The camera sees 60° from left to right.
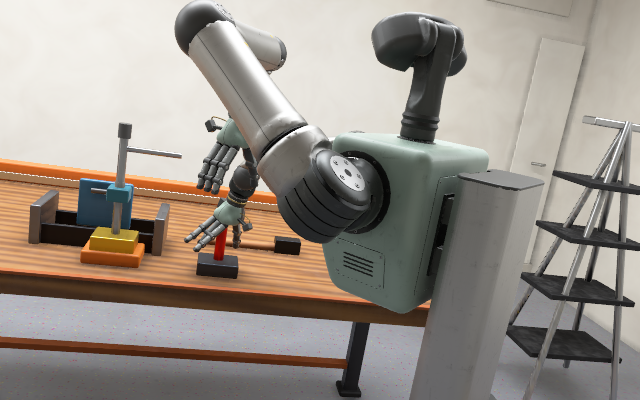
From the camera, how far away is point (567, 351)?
2919 millimetres

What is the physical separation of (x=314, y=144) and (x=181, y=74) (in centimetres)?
377.4

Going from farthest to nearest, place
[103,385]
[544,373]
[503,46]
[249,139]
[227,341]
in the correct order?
[503,46] > [544,373] > [227,341] > [103,385] > [249,139]

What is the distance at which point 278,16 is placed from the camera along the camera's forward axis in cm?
431.7

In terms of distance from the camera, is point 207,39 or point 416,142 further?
point 416,142

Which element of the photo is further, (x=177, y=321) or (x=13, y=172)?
(x=177, y=321)

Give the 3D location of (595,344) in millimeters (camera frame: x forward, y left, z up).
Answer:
(3076, -1520, -797)

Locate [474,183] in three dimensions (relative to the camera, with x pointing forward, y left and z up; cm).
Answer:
(82.5, -22.9, 2.4)

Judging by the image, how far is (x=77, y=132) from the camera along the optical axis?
4.27 m

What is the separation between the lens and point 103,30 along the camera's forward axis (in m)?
4.13

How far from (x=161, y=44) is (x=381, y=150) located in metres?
3.77

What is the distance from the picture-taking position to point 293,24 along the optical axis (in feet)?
14.27

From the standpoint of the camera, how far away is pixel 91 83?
13.781 feet

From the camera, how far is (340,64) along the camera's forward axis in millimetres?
4486

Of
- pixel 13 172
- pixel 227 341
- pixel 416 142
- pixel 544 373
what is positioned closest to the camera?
pixel 416 142

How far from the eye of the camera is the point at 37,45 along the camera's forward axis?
4.08m

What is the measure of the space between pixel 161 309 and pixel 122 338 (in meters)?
0.41

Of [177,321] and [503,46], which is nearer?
[177,321]

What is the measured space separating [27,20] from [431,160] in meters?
4.12

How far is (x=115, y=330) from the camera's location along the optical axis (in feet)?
9.65

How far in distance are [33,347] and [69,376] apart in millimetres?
208

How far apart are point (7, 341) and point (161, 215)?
120.0cm

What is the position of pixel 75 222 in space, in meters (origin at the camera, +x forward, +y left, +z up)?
(1.808, 0.792, -0.073)
